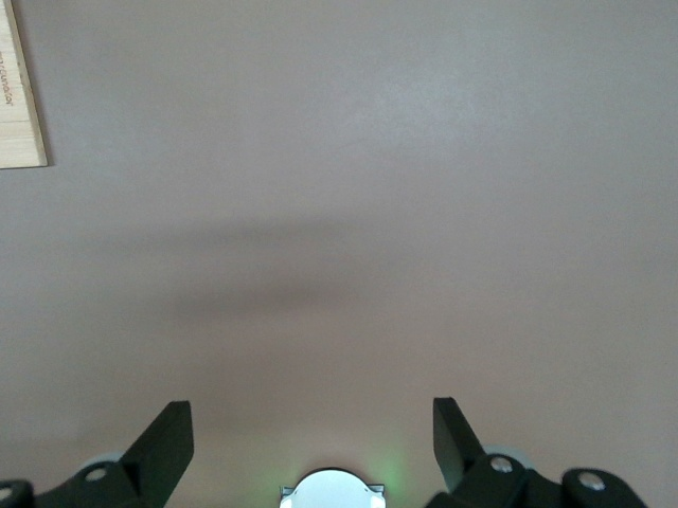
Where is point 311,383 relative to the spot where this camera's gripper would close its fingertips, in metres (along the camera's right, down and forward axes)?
(-0.039, 0.156, 0.526)

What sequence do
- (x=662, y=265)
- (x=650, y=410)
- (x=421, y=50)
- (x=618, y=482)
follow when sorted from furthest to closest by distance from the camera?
(x=650, y=410) > (x=662, y=265) > (x=421, y=50) > (x=618, y=482)

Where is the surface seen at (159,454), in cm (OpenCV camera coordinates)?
(-5.5, 6.0, 12.2)

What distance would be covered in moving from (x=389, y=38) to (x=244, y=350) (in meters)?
0.523

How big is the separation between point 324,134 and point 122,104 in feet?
0.972

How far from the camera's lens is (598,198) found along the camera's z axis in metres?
0.603

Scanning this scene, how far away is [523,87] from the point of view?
56.8 centimetres

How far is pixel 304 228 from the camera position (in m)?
0.626

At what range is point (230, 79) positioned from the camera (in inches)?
22.72

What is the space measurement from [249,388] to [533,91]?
637mm

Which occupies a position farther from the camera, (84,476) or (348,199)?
(348,199)

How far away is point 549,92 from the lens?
569 millimetres

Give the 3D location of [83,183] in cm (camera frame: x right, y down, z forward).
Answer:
(-39.3, -11.0, 61.8)

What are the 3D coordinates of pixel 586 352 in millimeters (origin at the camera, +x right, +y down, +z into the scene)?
(399, 159, 662)

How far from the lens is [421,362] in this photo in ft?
2.214

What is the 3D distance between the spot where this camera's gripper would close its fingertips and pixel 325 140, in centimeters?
48.6

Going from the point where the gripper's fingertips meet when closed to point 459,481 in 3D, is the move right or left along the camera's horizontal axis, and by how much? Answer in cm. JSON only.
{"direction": "right", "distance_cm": 4.5}

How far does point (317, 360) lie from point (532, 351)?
0.352 metres

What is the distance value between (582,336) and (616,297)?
0.079 metres

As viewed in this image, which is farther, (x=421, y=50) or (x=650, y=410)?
(x=650, y=410)

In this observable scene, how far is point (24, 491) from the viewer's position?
98 millimetres

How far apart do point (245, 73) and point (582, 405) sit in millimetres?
753

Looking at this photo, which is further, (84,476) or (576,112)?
(576,112)

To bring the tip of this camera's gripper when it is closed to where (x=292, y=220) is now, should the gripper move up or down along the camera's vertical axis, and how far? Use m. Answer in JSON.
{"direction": "up", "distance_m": 0.113}

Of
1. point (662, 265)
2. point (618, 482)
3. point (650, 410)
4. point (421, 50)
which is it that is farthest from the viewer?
point (650, 410)

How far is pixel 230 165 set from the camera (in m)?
0.606

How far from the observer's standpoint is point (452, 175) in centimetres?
60.1
